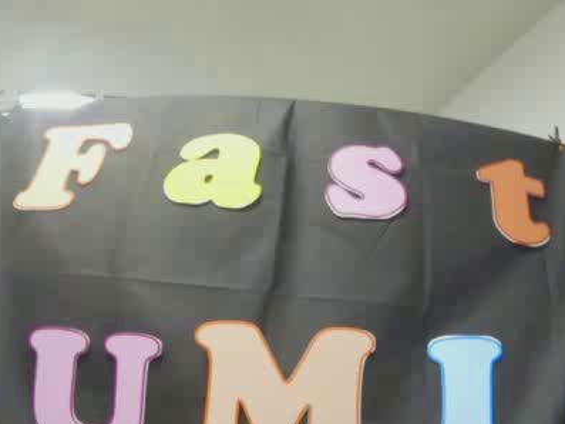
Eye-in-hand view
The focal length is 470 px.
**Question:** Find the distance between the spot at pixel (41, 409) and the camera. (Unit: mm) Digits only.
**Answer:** 863

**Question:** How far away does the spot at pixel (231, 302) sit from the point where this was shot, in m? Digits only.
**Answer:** 1.008

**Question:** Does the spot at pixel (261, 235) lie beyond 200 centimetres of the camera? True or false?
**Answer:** False

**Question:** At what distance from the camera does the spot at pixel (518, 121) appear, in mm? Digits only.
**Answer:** 2108

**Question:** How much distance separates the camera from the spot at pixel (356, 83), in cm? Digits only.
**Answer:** 292.4

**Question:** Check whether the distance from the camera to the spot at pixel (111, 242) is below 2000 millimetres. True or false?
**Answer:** True

